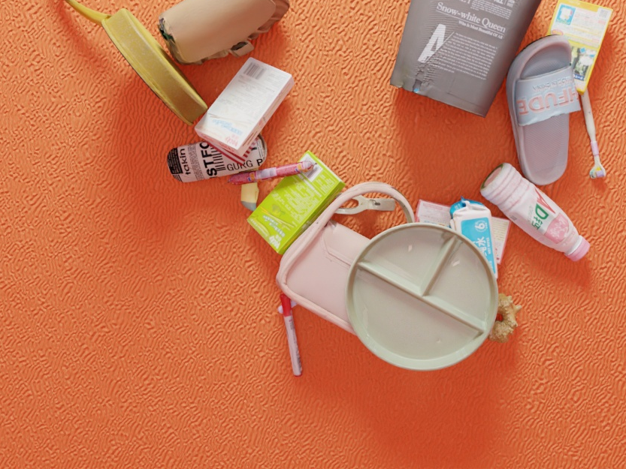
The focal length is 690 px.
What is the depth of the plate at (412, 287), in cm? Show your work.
Opposite edges: (345, 297), (498, 296)
True span parallel to the image plane: about 22.9 cm
Apparent span = sqrt((498 - 345)^2 + (297 - 296)^2) = 153 px
Depth = focal length * true span / apparent span = 690 * 22.9 / 153 = 103.3 cm
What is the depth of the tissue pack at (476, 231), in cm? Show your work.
Opposite edges: (449, 209), (496, 263)
True span parallel to the image plane: about 11.2 cm
Apparent span = sqrt((496 - 449)^2 + (263 - 209)^2) = 72 px
Depth = focal length * true span / apparent span = 690 * 11.2 / 72 = 107.3 cm
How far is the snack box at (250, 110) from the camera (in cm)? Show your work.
Opposite edges: (272, 66), (217, 149)
True span parallel to the image plane: about 15.8 cm
Apparent span = sqrt((272 - 217)^2 + (149 - 66)^2) = 100 px
Depth = focal length * true span / apparent span = 690 * 15.8 / 100 = 109.0 cm
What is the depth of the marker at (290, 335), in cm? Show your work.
Opposite edges: (286, 295), (293, 375)
True span parallel to the image plane: about 13.4 cm
Apparent span = sqrt((293 - 286)^2 + (375 - 295)^2) = 80 px
Depth = focal length * true span / apparent span = 690 * 13.4 / 80 = 115.6 cm
